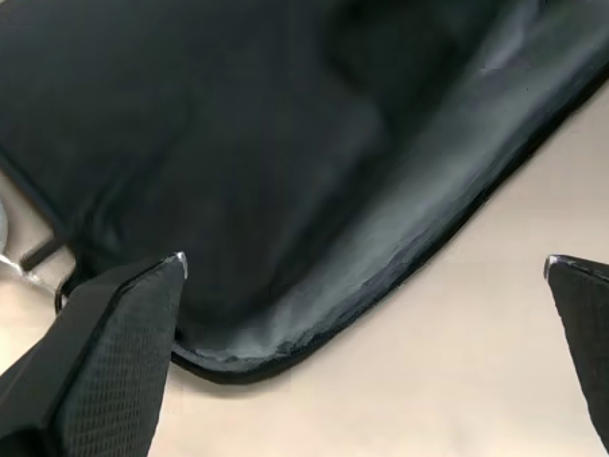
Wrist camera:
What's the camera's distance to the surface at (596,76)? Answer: 26.7 cm.
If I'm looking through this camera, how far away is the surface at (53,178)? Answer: 23.6 cm.
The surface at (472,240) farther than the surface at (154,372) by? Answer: 14.2 cm.
